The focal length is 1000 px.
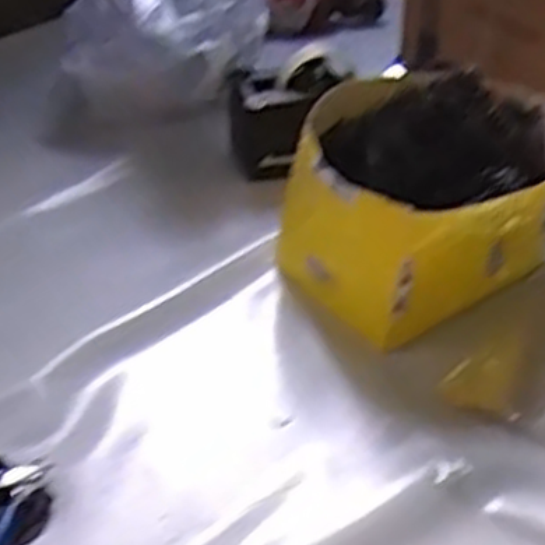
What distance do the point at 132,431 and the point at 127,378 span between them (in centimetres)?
5.1

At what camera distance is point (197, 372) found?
0.799m

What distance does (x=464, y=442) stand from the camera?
0.752 metres

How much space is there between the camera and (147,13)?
3.128 ft

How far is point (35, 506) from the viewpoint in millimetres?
690

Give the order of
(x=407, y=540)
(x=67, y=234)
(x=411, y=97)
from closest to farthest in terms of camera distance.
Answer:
1. (x=407, y=540)
2. (x=411, y=97)
3. (x=67, y=234)

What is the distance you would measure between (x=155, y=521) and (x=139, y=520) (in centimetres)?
1.1

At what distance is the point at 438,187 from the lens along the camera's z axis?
2.667 feet

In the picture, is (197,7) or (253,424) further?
(197,7)

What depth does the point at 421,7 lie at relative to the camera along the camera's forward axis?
3.589 ft

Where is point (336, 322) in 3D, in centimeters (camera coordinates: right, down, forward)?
(5.3, 4.1, 83.2)

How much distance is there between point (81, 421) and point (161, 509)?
98 millimetres

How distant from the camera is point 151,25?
959 mm

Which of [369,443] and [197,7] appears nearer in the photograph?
[369,443]

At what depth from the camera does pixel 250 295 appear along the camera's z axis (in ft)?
2.852

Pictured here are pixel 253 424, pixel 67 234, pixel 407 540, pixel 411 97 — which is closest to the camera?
pixel 407 540

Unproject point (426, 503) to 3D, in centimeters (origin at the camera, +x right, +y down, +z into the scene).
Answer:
(10.9, 16.2, 70.4)

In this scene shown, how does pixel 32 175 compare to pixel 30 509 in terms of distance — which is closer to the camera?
pixel 30 509

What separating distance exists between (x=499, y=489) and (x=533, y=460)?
0.041 meters

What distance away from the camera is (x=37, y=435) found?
731 millimetres

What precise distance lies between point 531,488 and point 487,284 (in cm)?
19.8

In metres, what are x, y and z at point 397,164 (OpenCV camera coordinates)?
(0.105, -0.091, 0.833)

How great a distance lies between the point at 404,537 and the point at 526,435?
142 millimetres
